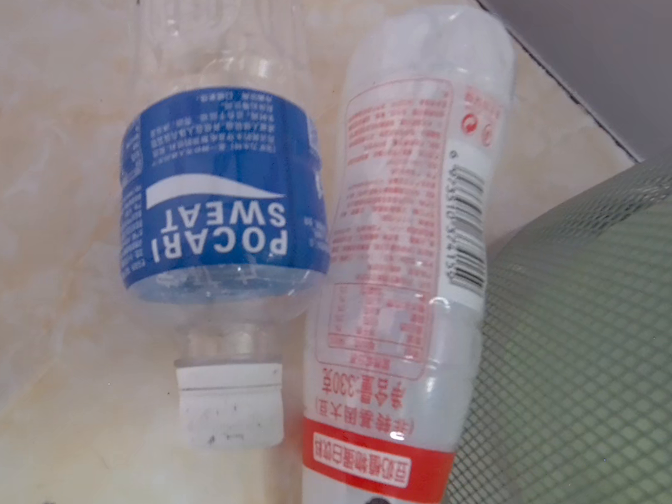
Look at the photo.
Point column 11, row 319 vs point column 52, row 119: is the first one farther from the camera?
A) Yes
B) No
B
Point column 47, row 364 vs point column 626, row 49: is the first one farther from the camera?
A) No
B) Yes
A
Point column 439, row 354 vs point column 488, row 42: is the first one farther from the camera?
A) Yes
B) No
B
Range to point column 447, row 17?
A) 12.4 inches
B) 3.0 inches
C) 25.1 inches
D) 6.1 inches
D
